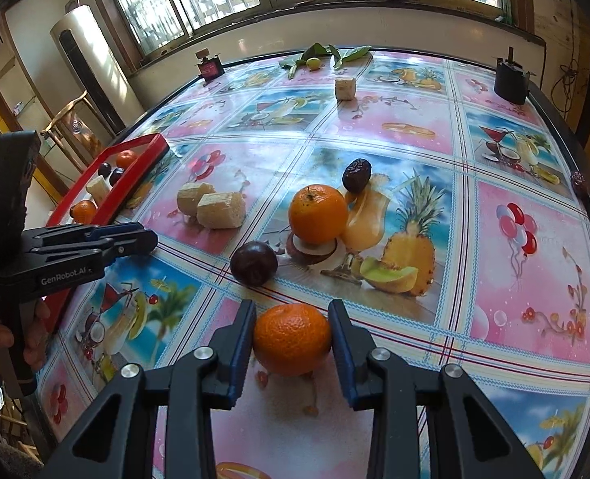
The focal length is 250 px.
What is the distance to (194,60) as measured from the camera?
119.4 cm

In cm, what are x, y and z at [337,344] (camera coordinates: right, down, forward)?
(1.6, 4.0, 8.8)

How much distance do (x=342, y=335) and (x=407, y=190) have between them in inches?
4.83

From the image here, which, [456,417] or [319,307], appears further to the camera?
[319,307]

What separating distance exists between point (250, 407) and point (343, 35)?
4.286 ft

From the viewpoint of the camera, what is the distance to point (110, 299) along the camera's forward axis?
17.1 centimetres

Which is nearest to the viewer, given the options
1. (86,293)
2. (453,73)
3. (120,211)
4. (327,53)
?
(86,293)

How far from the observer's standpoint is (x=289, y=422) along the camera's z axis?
0.326 feet

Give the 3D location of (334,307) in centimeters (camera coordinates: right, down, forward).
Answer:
(1.7, 2.9, 10.4)

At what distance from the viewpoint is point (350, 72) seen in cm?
32.4

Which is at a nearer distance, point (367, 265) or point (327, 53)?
point (367, 265)

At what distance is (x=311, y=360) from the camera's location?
92mm

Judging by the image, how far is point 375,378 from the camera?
0.218ft

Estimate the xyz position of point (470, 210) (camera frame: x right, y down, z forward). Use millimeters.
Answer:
(123, -21, 142)

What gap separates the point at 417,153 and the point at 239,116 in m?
0.230

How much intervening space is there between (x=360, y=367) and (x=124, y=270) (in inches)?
8.31

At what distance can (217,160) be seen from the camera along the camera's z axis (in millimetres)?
244

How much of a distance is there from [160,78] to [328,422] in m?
2.071

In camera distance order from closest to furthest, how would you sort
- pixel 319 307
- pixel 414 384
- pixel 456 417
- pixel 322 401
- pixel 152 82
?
pixel 456 417 → pixel 414 384 → pixel 322 401 → pixel 319 307 → pixel 152 82

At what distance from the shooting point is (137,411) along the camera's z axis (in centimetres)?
4.7

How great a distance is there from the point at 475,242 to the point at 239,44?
1.481m

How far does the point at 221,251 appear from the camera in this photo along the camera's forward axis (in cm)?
17.1

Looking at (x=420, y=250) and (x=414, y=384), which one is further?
(x=420, y=250)
